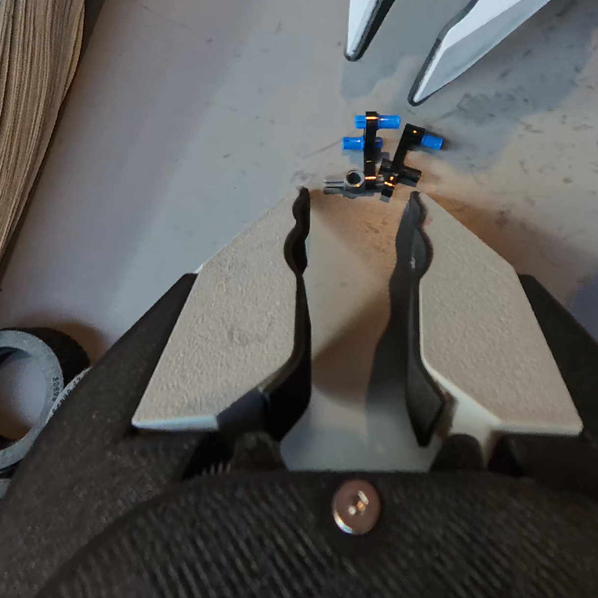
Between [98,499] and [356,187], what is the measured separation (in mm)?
114

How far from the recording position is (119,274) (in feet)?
0.52

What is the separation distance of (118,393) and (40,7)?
151 millimetres

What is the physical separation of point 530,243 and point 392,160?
0.06 metres

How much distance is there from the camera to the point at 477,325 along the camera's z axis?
7.7cm

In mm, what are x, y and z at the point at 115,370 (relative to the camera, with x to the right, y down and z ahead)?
(-32, 11, 81)

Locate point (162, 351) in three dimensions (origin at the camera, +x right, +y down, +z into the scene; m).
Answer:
(-0.025, 0.009, 0.082)

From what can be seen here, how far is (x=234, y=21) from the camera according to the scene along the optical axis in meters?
0.16

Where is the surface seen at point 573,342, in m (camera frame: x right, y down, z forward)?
(0.053, 0.008, 0.072)

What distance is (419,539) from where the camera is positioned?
0.05 meters

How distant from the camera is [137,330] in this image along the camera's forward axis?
0.286 feet

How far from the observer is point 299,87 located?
0.506 feet

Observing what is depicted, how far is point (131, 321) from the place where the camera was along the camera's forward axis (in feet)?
0.51

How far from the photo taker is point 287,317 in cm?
8.5

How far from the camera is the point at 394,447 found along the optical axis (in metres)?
0.14
